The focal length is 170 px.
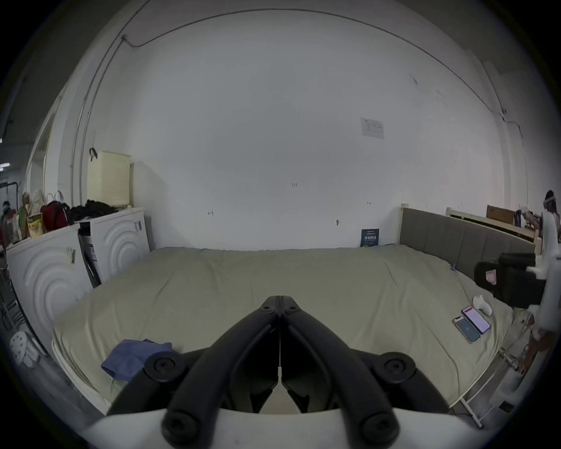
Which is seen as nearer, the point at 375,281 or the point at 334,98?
the point at 375,281

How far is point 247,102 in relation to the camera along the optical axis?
1.055 meters

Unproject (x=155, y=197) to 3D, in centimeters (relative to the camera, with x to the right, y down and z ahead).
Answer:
(-109.5, -24.5, 117.6)

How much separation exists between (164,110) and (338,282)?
1.881m

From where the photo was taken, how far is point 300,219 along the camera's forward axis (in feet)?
4.057

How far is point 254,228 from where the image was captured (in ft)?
4.071

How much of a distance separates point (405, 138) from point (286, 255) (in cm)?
149.3

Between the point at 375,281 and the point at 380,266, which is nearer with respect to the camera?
the point at 375,281

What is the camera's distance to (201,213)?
1.212m

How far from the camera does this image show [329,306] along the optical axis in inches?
21.90

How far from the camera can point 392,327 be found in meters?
0.399

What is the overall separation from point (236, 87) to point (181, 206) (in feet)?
3.564

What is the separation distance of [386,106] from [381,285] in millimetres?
1497

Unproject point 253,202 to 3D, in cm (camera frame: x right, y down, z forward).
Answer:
(-20.1, -16.9, 120.7)

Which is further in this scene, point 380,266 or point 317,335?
point 380,266

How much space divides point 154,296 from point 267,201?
0.941m

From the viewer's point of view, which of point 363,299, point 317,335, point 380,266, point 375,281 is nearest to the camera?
point 317,335

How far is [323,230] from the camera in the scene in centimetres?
125.8

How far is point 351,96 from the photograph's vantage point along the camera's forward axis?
3.439ft

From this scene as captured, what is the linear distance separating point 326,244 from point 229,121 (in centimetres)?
123.5

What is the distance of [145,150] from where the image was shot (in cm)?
109.0

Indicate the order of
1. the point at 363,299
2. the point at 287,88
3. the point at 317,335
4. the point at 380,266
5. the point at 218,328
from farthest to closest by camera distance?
the point at 287,88 > the point at 380,266 > the point at 363,299 > the point at 218,328 > the point at 317,335

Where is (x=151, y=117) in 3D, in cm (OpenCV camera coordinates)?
(-122.0, -101.5, 102.4)
